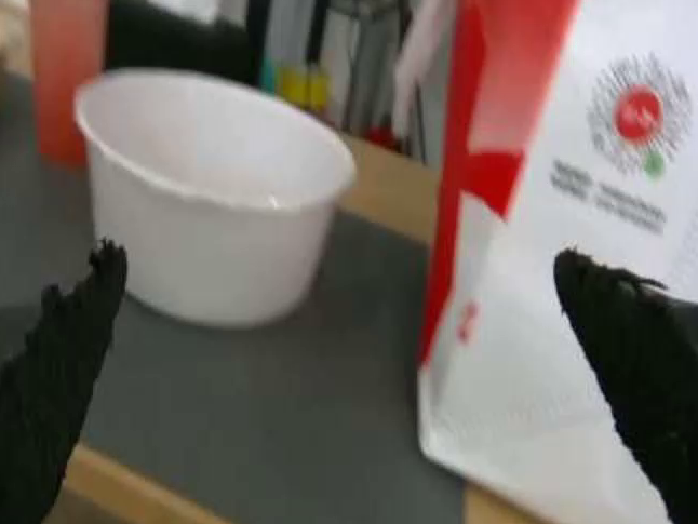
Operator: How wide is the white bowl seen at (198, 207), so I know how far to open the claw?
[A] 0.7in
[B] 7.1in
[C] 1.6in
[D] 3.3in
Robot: B
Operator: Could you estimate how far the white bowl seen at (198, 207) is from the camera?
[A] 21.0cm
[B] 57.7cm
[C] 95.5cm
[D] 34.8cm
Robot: D
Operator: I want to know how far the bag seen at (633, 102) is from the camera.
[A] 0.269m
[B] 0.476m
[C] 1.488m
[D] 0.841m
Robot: A
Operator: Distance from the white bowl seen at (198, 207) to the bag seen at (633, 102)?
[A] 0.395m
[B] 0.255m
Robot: B
